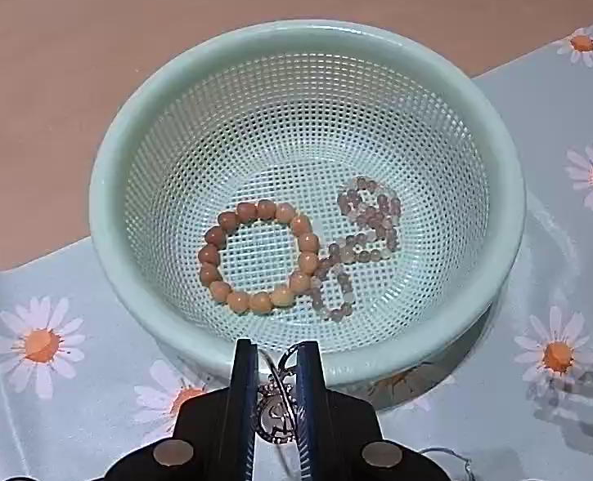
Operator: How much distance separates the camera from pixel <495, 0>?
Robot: Estimated at 16.5 in.
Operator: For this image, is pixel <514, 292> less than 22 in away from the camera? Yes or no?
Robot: Yes.
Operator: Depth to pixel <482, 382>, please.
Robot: 9.9 in, roughly.
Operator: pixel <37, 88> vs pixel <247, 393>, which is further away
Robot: Pixel <37, 88> sits farther back.
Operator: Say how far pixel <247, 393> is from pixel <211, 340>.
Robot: Just about 3.8 in.
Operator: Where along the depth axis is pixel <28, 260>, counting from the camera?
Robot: Looks like 11.4 in.
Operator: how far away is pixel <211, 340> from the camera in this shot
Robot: I'd say 7.6 in.
